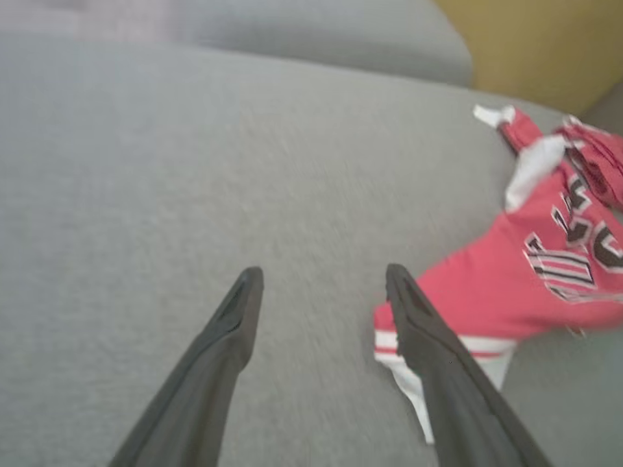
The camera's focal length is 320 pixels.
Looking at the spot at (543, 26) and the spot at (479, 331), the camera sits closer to the spot at (479, 331).
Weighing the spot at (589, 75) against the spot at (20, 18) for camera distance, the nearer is the spot at (589, 75).
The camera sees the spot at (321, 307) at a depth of 20 cm.
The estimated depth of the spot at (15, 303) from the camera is 15 cm.
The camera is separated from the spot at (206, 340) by 8 cm.
